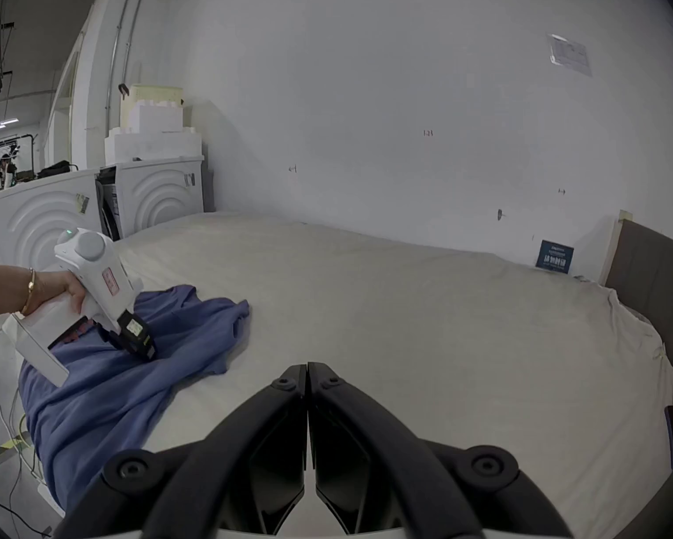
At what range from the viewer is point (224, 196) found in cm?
144.0

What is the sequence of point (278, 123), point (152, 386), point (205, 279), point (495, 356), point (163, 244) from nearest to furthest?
point (152, 386) → point (495, 356) → point (205, 279) → point (163, 244) → point (278, 123)

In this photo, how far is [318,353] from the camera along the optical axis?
15.27 inches

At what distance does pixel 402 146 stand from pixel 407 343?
841mm

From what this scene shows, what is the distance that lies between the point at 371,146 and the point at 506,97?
2.091 feet

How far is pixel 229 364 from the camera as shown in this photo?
342mm

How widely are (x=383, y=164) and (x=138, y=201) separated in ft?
3.91

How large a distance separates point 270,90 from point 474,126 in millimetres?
1014

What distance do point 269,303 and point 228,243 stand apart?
16.63 inches

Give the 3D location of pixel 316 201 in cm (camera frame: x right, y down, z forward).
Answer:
(-9.3, -33.3, 119.3)

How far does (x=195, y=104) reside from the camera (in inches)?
50.89

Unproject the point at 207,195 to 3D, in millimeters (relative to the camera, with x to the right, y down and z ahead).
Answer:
(-857, -495, 1475)

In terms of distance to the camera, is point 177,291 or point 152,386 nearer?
point 152,386

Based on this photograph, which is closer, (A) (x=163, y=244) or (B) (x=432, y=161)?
(A) (x=163, y=244)

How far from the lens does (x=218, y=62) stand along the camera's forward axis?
1.11 meters

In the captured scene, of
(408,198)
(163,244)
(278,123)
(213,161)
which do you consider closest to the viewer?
(163,244)

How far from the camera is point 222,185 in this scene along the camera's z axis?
4.648 ft

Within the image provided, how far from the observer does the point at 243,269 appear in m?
0.64

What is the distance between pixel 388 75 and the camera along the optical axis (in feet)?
2.77

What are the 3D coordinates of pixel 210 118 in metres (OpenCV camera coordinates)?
(-0.805, -0.982, 1.283)

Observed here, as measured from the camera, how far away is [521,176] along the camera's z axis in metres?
0.79

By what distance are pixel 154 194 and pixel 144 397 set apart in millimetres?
1191
